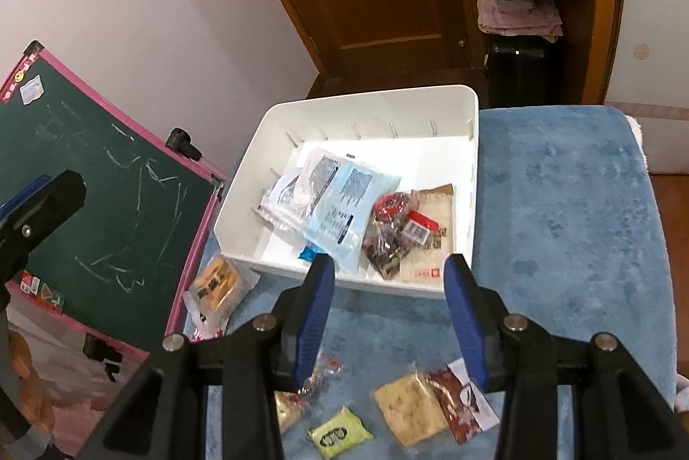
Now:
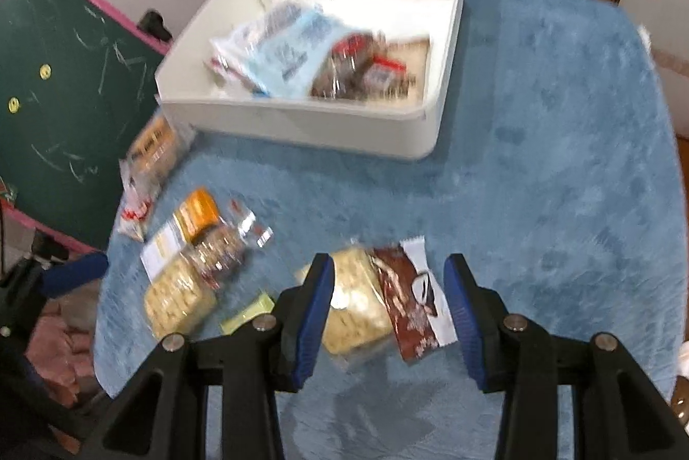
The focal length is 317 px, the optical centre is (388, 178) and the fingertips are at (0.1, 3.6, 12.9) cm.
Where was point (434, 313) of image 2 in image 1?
[476, 409]
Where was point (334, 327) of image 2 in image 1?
[406, 428]
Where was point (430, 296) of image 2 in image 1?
[472, 399]
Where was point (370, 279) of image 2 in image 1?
[429, 395]
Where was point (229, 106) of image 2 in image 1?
[296, 271]
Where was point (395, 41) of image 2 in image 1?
[424, 192]
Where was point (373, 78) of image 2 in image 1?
[412, 235]
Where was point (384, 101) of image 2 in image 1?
[422, 253]
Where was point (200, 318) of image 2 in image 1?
[288, 427]
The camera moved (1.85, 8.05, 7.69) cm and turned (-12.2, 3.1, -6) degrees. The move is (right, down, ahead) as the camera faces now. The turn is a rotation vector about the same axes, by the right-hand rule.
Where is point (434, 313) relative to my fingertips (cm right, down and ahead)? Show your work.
Match in image 1: (476, 409)
Lens distortion: too large to triangulate
Depth ≈ 20.3 cm
Right of the camera ≈ 3.2 cm
Down from the camera ≈ 9.3 cm
From the fingertips = (right, down, depth) - fingertips = (3.2, 9.3, 20.3) - (0.1, 3.6, 12.9) = (3.1, 5.7, 7.4) cm
Between the fingers? no
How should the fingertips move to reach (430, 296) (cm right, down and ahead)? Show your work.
Match in image 1: (472, 399)
Lens distortion: too large to triangulate
Depth ≈ 20.8 cm
Right of the camera ≈ 2.9 cm
Down from the camera ≈ 8.1 cm
From the fingertips = (right, down, depth) - fingertips = (2.9, 8.1, 20.8) - (0.1, 3.6, 12.9) = (2.8, 4.5, 7.9) cm
Between the fingers? no
